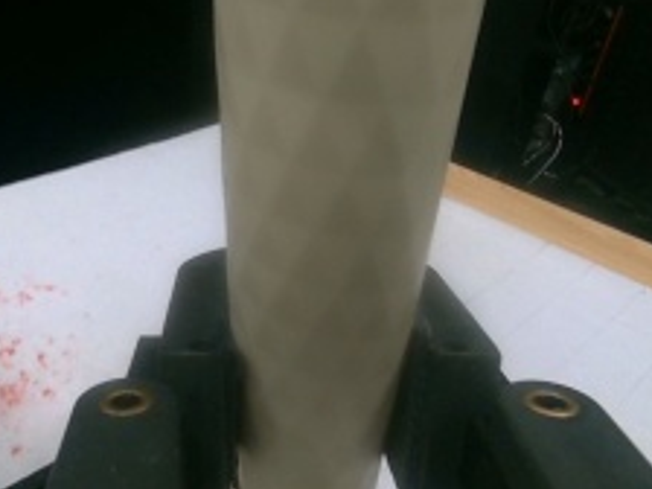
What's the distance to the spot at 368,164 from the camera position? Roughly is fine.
About 6 cm from the camera.
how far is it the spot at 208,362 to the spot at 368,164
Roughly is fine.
Around 3 cm, point to point.
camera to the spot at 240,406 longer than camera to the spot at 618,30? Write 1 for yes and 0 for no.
0
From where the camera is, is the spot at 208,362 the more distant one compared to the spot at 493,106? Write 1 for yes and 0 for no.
0
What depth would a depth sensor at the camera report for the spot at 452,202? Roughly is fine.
That's 47 cm.
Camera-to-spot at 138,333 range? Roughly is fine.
About 30 cm from the camera.
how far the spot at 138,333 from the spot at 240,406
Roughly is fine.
Roughly 23 cm.
